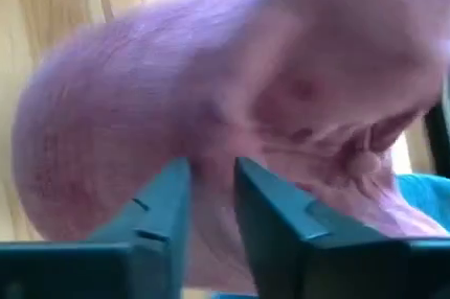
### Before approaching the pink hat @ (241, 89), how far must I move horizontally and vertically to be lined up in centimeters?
right: 0.7 and up: 2.7

